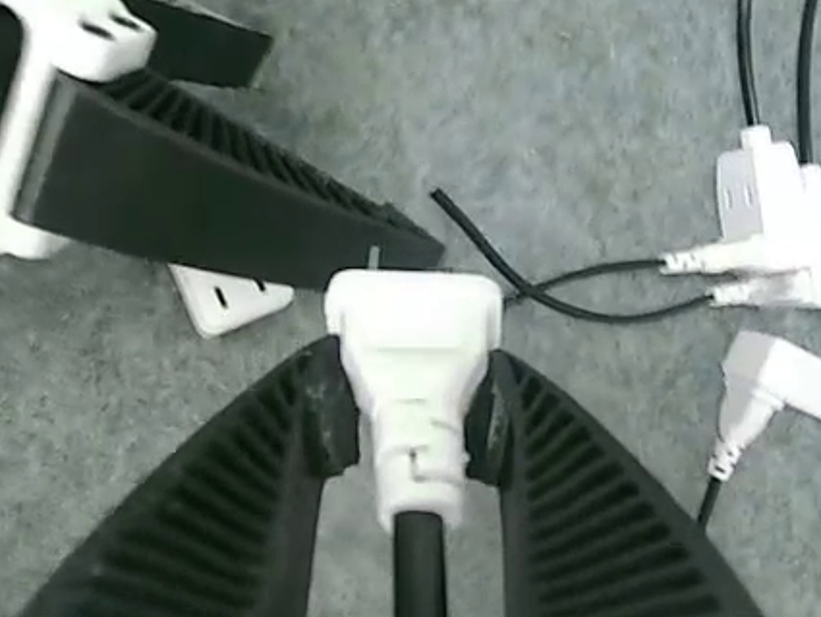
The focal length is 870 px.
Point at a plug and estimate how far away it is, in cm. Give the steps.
Location: (412, 333)
Opposite edges: (414, 271), (414, 511)
Size in pixels = 511 - 271 = 240 px
Physical size ≈ 3.4 cm
Depth = focal length * physical size / size in pixels = 870 * 3.4 / 240 = 12.3 cm
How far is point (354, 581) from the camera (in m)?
0.294
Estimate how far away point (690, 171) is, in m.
0.347
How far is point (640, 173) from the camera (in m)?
0.338
